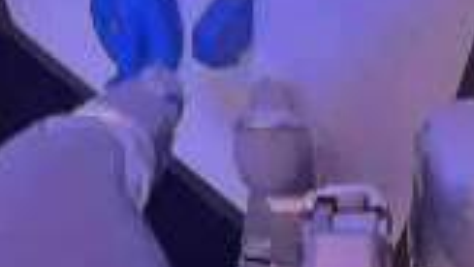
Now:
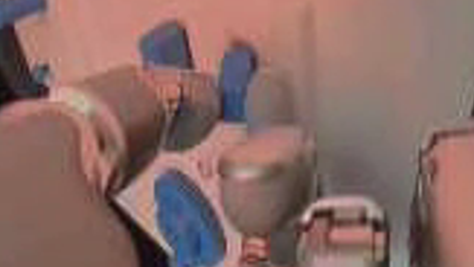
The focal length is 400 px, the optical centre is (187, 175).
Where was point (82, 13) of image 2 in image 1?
out of view
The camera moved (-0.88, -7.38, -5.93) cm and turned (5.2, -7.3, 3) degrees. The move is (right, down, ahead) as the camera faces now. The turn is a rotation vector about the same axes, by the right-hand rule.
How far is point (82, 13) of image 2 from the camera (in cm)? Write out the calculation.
Same point in image 1: out of view, so can't triangulate
Depth by eye: about 23.9 cm
